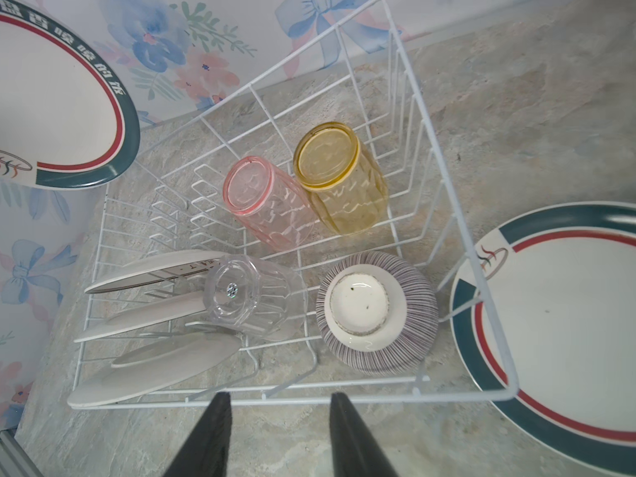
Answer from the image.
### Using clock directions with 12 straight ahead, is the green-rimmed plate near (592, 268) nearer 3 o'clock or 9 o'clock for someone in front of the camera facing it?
9 o'clock.

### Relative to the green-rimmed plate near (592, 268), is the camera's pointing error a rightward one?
No.

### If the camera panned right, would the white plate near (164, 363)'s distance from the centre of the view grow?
Yes.

